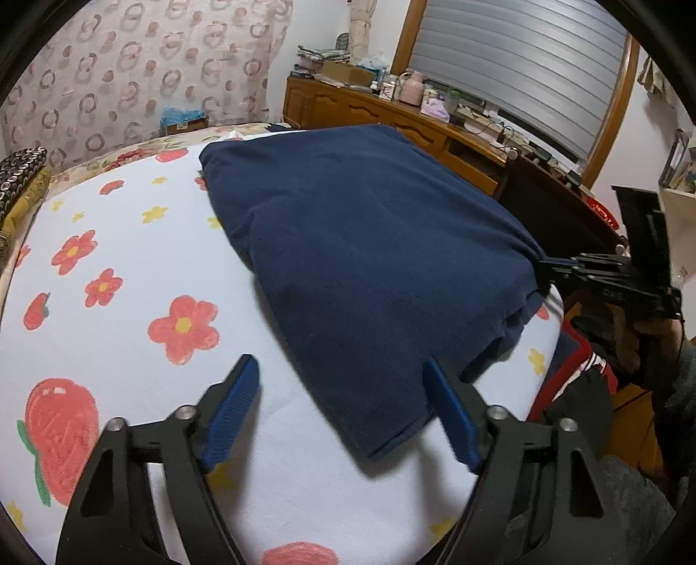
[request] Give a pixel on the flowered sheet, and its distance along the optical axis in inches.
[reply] (130, 260), 6 inches
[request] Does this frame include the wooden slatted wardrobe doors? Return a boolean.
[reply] false
